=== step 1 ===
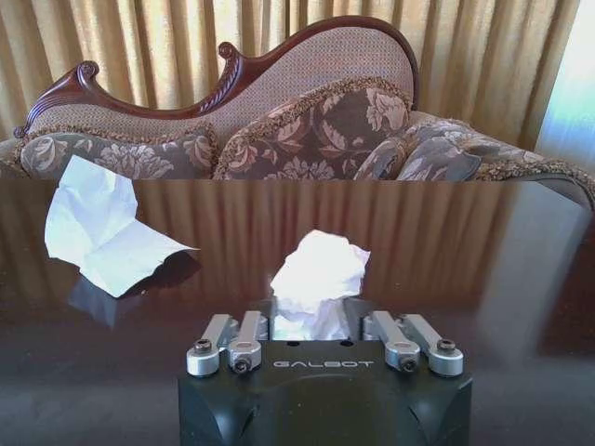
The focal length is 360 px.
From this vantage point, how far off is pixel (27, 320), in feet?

It's roughly 0.7 feet from the lens.

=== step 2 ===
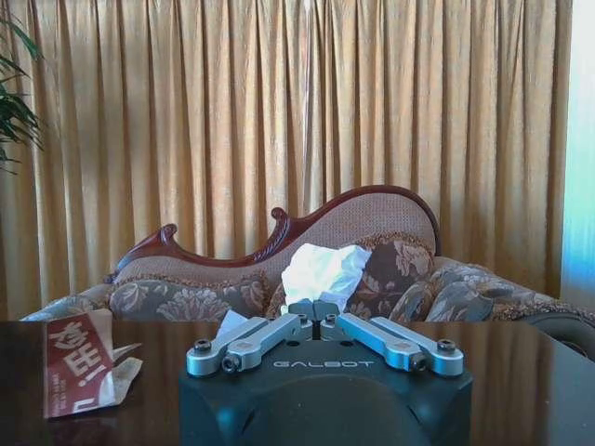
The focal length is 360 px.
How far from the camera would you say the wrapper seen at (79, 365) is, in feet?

The camera is 1.4 feet from the wrapper seen at (79, 365).

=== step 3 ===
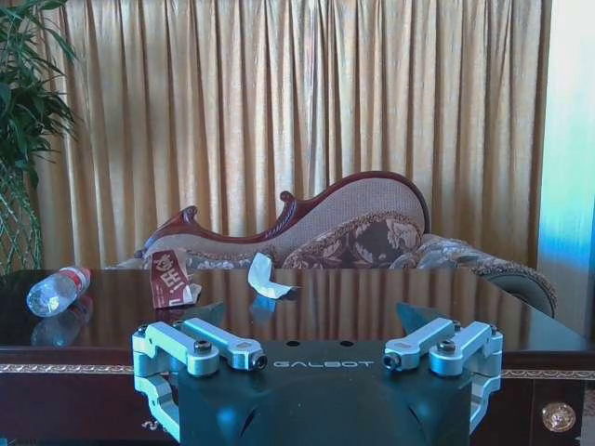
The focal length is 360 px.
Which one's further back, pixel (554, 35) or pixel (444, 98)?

Pixel (444, 98) is more distant.

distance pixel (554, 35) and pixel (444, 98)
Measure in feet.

About 2.2 feet apart.

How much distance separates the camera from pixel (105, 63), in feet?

Approximately 8.4 feet.

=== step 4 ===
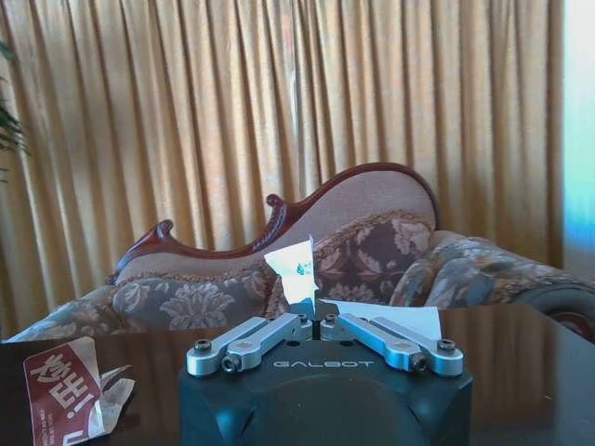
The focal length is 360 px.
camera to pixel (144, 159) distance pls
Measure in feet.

It's 7.7 feet away.

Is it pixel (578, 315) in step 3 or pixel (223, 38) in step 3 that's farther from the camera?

Pixel (223, 38) in step 3, it's more distant.

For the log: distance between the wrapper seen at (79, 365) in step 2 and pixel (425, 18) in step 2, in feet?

That's roughly 8.6 feet.

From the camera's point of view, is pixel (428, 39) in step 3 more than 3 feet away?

yes

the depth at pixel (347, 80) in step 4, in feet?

7.5 feet, roughly.

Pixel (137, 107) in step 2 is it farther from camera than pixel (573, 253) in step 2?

yes

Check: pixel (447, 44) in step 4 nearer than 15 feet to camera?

yes

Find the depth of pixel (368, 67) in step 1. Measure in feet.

It's roughly 4.7 feet from the lens.

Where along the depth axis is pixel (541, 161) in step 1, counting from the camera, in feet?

2.8 feet.

